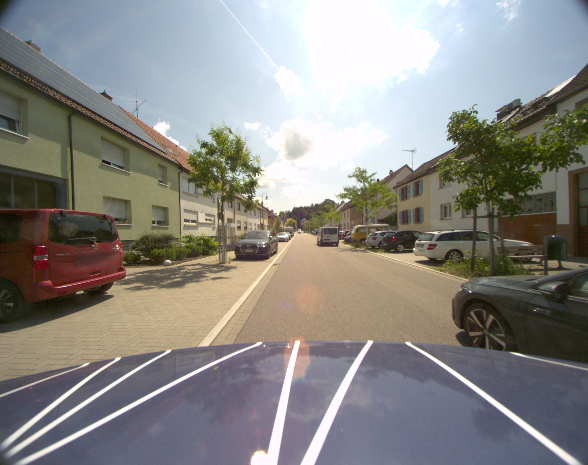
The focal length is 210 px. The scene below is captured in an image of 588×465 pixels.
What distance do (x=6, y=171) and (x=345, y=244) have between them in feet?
77.5

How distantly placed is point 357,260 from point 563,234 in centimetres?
958

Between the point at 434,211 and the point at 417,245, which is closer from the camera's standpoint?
the point at 417,245

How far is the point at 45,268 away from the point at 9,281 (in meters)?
0.43

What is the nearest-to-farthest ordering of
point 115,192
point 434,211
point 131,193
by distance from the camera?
point 115,192 < point 131,193 < point 434,211

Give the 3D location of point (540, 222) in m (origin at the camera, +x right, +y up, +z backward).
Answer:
(13.09, 0.52, -11.12)

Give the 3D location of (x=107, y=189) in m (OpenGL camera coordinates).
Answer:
(-9.30, 2.14, -10.94)

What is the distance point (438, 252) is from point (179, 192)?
17.8 meters

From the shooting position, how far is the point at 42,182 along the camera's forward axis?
8379 millimetres

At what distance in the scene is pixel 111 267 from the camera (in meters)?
4.94

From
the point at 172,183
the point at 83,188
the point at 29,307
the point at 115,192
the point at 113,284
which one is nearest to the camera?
the point at 29,307

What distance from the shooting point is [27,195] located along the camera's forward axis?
9.05 meters

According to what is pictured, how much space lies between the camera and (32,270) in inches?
142

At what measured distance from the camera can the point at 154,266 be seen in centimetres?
1036

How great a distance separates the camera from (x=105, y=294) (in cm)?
516

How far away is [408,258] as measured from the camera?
40.8 feet

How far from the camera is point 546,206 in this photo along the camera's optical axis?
10.8 metres

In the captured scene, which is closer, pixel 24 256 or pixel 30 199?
pixel 24 256

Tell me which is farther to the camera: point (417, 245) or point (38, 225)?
point (417, 245)

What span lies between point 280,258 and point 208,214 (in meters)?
12.3

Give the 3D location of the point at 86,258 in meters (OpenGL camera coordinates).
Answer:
(-4.10, -0.52, -4.33)

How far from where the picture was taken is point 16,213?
7715 mm

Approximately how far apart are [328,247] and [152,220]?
14.4m
